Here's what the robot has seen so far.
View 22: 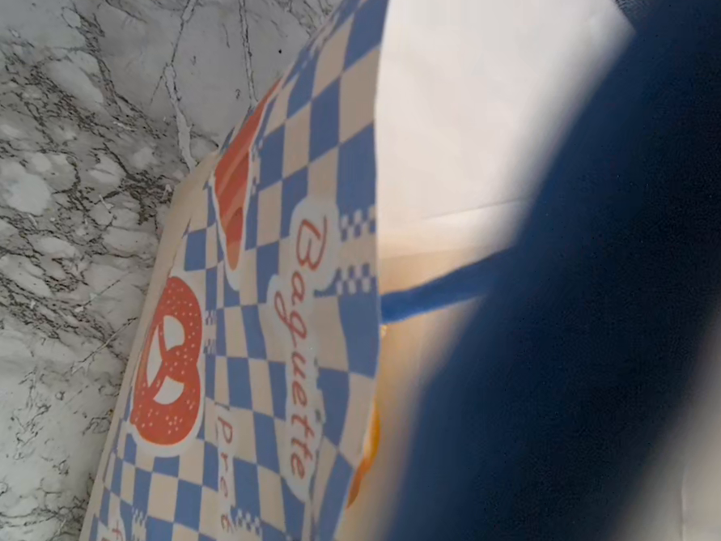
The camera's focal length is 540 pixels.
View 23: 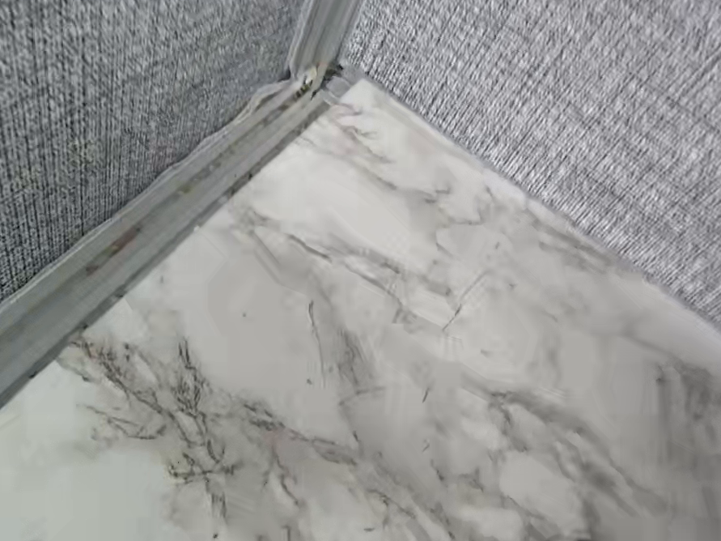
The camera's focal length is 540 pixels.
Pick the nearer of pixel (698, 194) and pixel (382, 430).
pixel (382, 430)
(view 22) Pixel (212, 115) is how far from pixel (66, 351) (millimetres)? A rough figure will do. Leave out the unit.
162
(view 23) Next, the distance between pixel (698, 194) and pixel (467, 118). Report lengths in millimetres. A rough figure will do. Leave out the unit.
201
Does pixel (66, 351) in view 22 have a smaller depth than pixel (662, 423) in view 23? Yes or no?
yes
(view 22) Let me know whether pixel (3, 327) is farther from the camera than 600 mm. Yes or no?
no
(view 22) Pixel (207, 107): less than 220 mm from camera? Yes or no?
no
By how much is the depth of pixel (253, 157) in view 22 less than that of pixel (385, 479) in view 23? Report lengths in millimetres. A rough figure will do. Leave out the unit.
190
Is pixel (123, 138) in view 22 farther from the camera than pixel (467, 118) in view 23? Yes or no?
no
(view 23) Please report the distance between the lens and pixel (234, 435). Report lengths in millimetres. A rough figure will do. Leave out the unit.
283
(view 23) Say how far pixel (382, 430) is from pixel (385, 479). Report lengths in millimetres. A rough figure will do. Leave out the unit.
26
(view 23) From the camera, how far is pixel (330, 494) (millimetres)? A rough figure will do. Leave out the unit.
289
